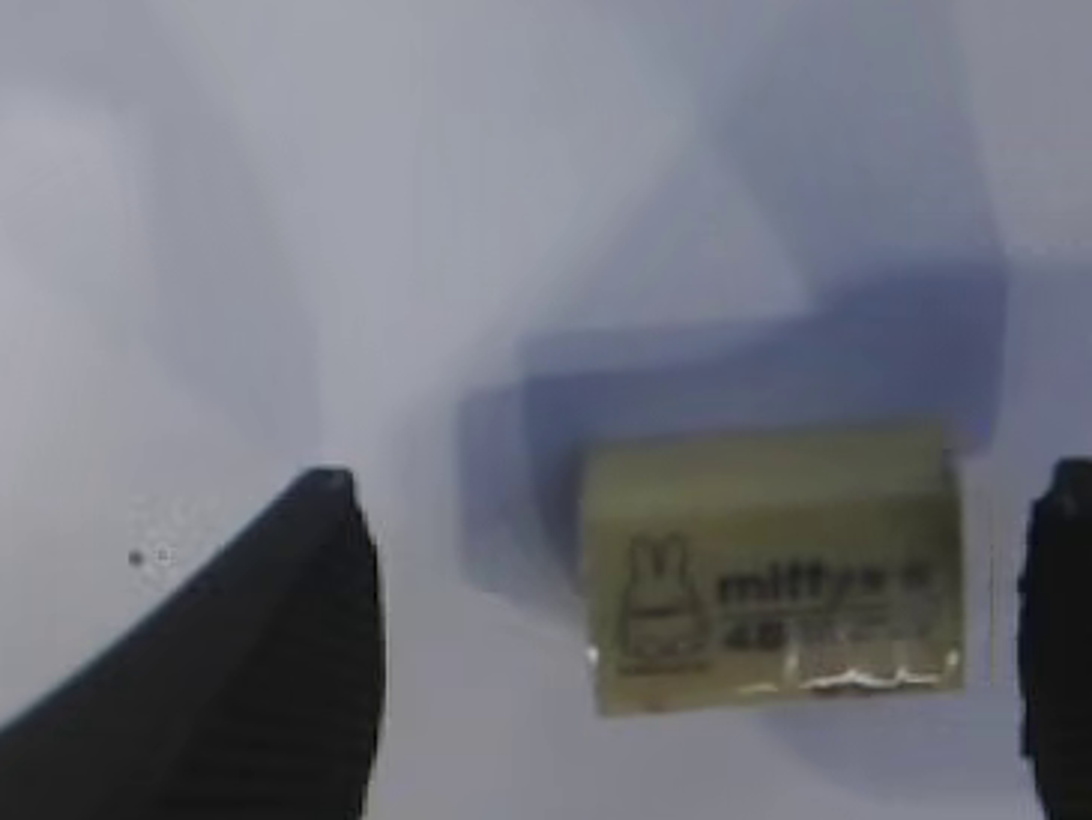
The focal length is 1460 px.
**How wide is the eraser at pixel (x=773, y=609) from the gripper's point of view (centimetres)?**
3.1

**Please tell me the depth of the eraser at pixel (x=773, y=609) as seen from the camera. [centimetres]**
12.3

